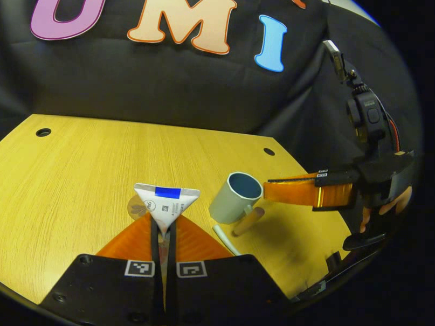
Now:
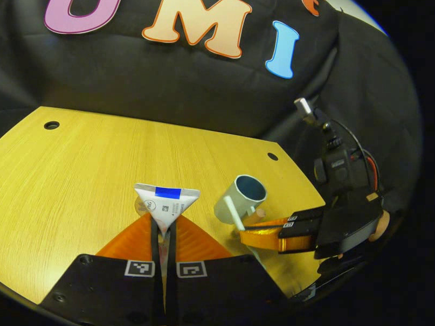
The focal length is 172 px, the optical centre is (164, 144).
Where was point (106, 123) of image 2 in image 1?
[98, 127]
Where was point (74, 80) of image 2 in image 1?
[63, 86]
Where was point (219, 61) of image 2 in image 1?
[207, 58]
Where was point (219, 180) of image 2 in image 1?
[213, 179]
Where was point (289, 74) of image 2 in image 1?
[280, 67]
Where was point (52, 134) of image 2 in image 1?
[44, 141]
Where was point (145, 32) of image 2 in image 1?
[130, 34]
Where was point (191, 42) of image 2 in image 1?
[177, 41]
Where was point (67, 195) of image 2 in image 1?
[59, 200]
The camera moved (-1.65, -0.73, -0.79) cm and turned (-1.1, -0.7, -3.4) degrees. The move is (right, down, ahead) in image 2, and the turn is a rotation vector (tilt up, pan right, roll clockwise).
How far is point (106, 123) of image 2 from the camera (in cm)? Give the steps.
In image 1: (98, 127)
Lens distortion: too large to triangulate
Estimated depth ≈ 57.0 cm
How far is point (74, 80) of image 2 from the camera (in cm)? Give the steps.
In image 1: (63, 86)
Lens distortion: too large to triangulate
Estimated depth ≈ 49.4 cm
